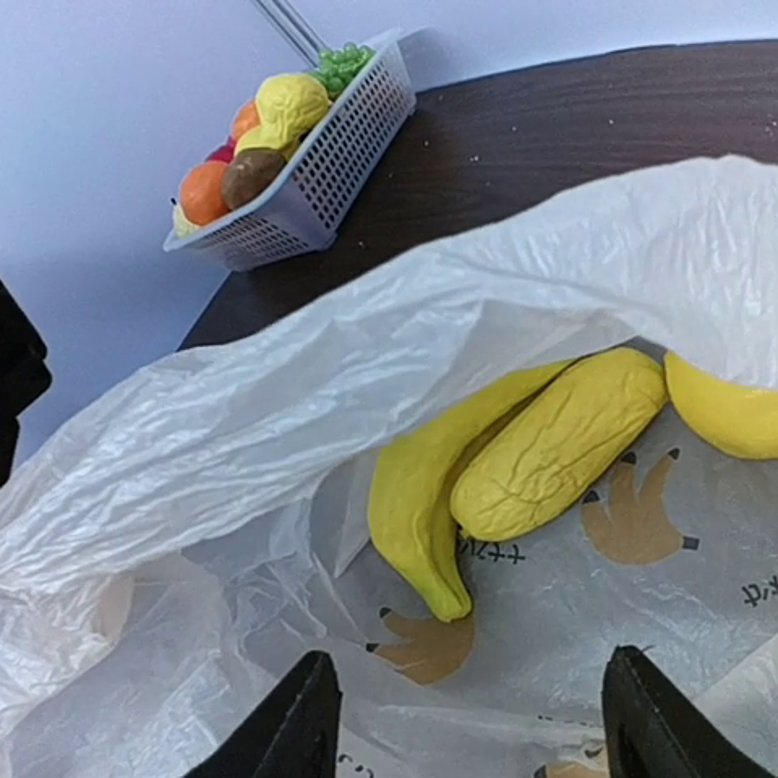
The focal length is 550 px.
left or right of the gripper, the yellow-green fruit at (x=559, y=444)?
I'm going with right.
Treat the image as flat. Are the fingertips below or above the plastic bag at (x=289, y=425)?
In the image, the fingertips are below the plastic bag at (x=289, y=425).
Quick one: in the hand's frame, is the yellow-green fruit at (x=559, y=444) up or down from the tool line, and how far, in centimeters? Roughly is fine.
It's 4 cm down.
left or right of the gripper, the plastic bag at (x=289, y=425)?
I'm going with left.
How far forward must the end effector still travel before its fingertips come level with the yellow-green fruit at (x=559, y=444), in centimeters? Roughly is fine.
I'd say 15 cm.
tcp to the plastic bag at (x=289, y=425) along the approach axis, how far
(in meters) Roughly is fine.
0.02 m or so.
